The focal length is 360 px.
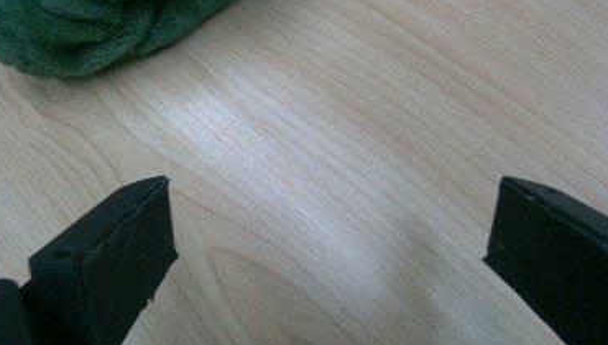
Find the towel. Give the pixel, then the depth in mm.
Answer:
(99, 15), 115 mm

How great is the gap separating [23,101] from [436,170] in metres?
0.155

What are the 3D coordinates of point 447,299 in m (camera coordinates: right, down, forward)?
(0.047, 0.042, 0.117)

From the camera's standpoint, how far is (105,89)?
0.133m

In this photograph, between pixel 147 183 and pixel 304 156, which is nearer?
pixel 147 183

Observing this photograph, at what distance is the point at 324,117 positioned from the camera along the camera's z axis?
5.32 inches

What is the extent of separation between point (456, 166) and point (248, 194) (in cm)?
7.6

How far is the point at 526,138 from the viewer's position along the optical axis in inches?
5.43

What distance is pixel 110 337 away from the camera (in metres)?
0.065

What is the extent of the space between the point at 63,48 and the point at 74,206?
0.175 ft

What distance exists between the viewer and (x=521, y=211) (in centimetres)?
8.1

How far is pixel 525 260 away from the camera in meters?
0.081

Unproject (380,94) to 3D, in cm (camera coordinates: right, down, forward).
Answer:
(3.0, -3.1, 14.0)

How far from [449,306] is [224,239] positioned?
3.02 inches

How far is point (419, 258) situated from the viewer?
121mm

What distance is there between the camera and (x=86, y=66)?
0.408 ft

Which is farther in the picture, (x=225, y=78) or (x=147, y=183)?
(x=225, y=78)
